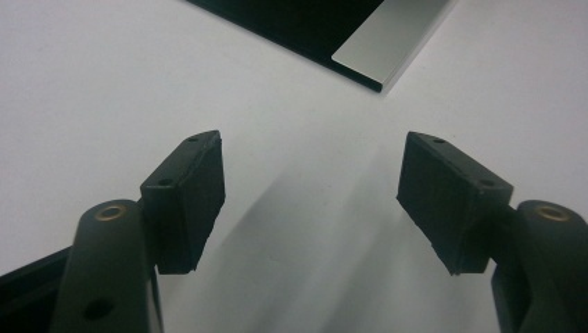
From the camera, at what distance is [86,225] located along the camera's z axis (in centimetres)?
6.3

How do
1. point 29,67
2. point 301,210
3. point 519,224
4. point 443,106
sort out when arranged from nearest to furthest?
point 519,224, point 301,210, point 443,106, point 29,67

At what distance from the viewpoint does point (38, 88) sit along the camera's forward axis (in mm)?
153

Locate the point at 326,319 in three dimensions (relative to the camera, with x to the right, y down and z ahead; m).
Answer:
(0.010, 0.049, 0.096)

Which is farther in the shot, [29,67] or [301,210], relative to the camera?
[29,67]

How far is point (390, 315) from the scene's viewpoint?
0.10m

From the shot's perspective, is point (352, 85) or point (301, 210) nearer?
point (301, 210)

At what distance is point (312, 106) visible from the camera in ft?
0.46

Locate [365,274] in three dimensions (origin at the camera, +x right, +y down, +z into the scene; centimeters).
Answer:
(2.4, 3.7, 10.2)

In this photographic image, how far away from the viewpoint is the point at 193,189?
7.5cm

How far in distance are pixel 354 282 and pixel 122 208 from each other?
74 mm

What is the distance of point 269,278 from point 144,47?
0.14 metres

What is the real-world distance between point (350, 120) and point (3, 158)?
15.4cm

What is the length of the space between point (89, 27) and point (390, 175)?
7.44 inches

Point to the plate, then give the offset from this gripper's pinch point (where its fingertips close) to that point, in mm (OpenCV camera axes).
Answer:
(388,42), offset (45, -60, 49)

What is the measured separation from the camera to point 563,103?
134 mm

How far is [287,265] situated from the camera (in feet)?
0.34

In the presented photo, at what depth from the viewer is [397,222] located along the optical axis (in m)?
0.11
